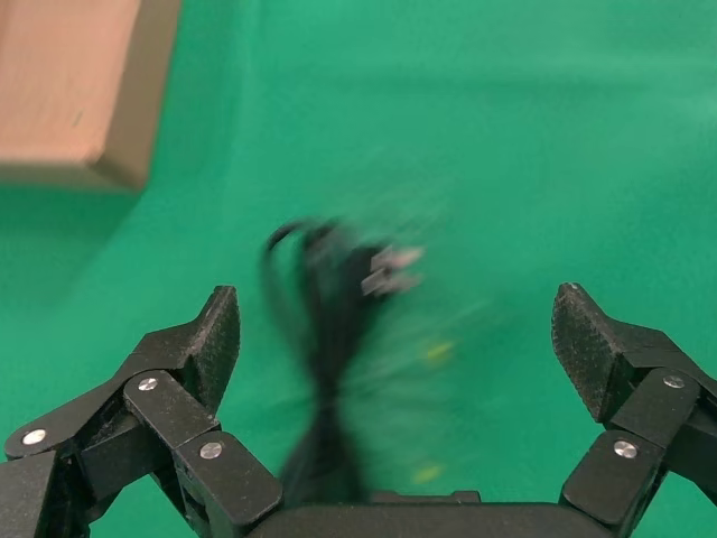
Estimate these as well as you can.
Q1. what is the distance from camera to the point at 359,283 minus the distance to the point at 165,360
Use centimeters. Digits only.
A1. 18.9

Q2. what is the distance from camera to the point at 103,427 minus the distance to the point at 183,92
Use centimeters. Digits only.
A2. -24.2

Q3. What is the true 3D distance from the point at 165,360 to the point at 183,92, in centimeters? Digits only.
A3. 28.1

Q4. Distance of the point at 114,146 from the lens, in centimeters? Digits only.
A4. 30.7

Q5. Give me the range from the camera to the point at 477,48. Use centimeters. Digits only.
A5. 32.3

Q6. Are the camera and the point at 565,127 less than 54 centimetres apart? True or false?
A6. True

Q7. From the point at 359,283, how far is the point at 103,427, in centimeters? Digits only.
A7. 21.1

